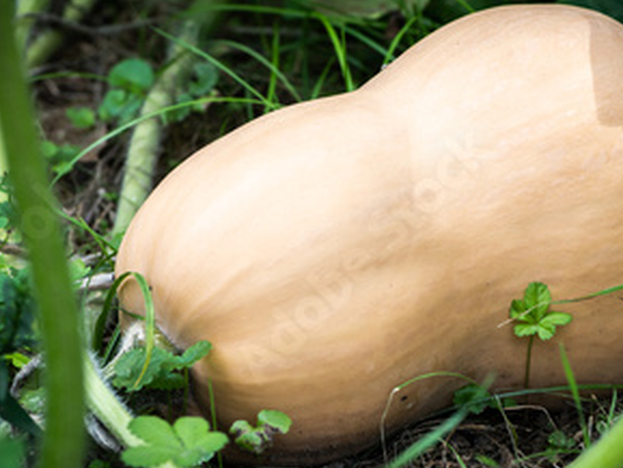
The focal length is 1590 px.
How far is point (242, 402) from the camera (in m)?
0.68
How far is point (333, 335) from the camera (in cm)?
66.5
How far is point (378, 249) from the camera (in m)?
0.67
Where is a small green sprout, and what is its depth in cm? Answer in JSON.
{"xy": [173, 441], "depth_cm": 60.8}
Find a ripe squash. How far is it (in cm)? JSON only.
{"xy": [436, 229], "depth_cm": 68.3}
